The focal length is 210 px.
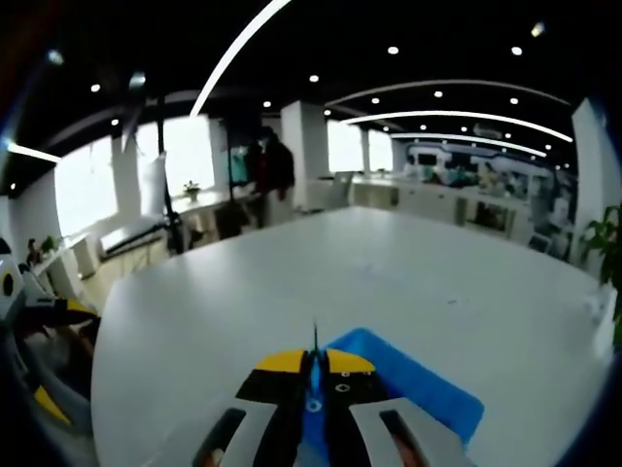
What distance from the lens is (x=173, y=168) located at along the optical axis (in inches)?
125.37

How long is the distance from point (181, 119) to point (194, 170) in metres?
1.201

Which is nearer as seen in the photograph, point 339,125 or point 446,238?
point 446,238

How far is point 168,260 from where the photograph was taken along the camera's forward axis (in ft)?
1.791

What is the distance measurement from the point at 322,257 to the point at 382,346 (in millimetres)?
339

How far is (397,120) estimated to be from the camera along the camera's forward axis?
4.363 metres

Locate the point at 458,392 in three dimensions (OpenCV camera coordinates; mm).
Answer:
(126, 126, 113)

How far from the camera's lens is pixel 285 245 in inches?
23.50

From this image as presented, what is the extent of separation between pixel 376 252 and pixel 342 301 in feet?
0.732

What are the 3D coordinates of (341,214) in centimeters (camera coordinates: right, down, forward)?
(12.5, -15.0, 91.2)

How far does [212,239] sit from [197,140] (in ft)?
8.353

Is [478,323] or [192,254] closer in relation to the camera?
[478,323]

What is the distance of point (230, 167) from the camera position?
5.106 ft

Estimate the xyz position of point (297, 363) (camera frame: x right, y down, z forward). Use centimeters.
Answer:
(-0.7, 5.3, 8.4)

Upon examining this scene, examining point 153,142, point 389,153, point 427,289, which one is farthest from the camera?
point 389,153

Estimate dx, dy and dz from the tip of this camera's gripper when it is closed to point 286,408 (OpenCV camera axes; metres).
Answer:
(-0.013, -0.009, -0.072)

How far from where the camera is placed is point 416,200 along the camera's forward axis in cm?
218.8

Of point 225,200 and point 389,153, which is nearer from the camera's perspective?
point 225,200

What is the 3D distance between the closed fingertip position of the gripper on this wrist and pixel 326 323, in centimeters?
17.9

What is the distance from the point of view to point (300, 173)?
3.639 m

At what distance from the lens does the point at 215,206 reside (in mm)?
1810

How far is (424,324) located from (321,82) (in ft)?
12.181

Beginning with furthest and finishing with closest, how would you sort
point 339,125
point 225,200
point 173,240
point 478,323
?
point 339,125 > point 225,200 > point 173,240 > point 478,323

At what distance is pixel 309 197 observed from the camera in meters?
3.694

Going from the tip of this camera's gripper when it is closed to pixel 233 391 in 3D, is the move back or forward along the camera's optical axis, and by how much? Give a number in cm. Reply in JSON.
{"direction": "forward", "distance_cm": 5.8}

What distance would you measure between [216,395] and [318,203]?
11.618 ft

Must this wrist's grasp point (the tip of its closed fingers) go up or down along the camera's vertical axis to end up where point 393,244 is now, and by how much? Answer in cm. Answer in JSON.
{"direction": "up", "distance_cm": 7.2}
